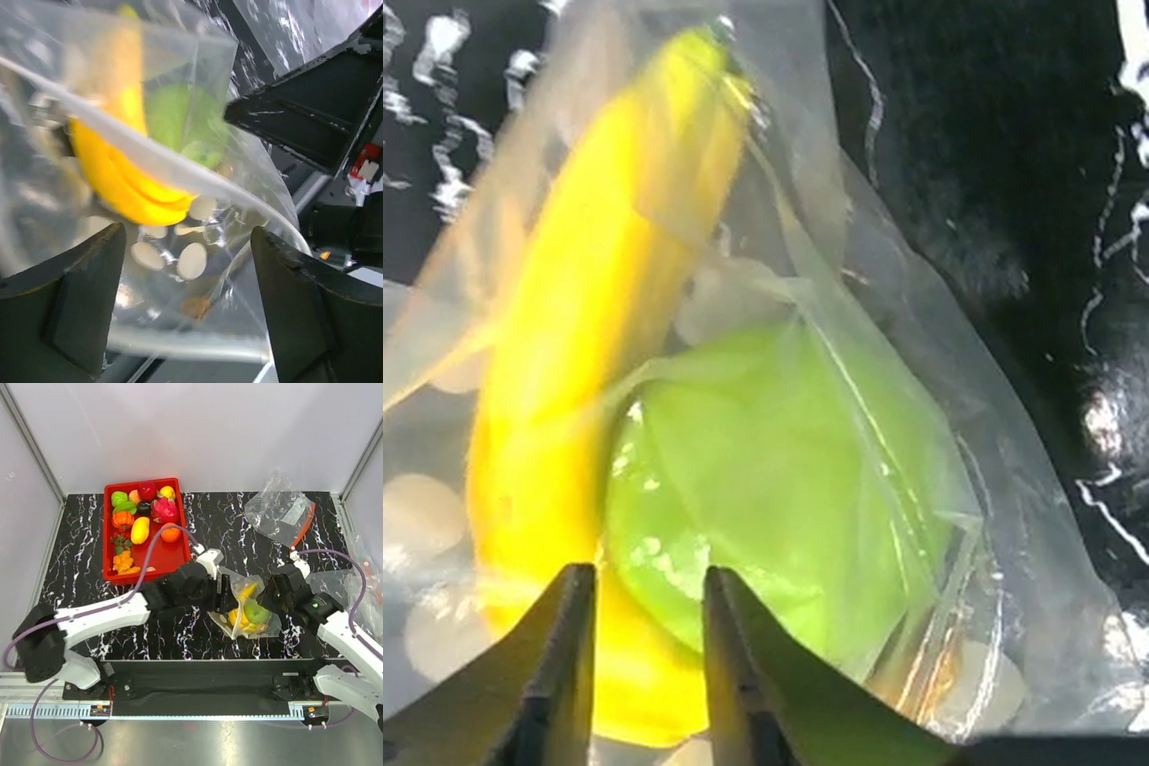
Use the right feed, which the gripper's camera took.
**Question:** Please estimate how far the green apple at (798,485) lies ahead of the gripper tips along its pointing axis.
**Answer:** 4 centimeters.

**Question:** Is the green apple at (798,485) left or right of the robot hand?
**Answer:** Right.

